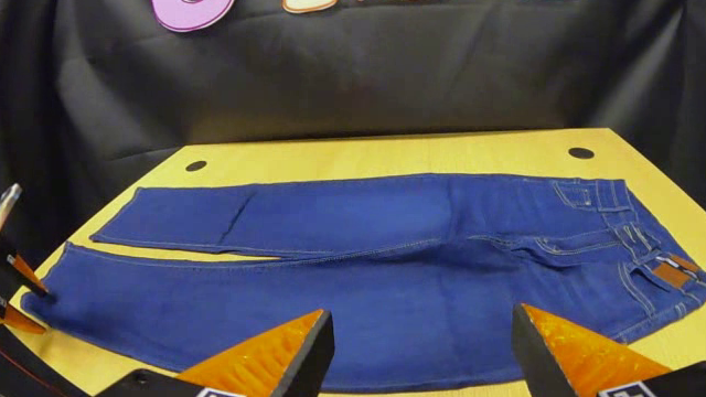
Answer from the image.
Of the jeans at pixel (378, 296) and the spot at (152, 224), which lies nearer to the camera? The jeans at pixel (378, 296)
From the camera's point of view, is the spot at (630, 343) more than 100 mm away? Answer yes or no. Yes
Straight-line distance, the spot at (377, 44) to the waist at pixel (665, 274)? 697 mm
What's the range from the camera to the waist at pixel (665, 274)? 288 mm
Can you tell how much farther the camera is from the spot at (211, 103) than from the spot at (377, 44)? 118 mm
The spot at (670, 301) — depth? 255 mm
